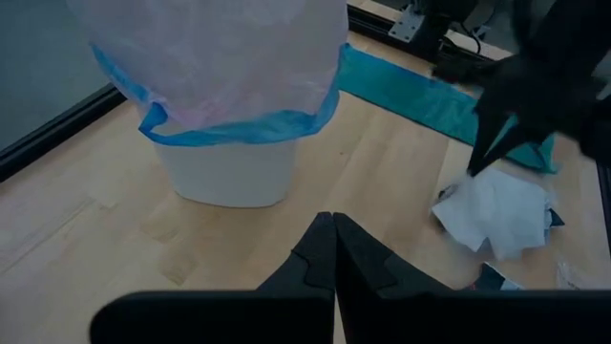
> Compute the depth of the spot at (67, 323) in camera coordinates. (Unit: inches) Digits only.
11.2
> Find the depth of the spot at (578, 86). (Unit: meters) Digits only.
0.254
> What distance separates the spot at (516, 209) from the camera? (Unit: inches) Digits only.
15.9
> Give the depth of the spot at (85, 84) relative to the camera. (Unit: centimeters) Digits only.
52.1
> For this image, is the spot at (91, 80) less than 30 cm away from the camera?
no
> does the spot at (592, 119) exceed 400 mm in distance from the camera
no
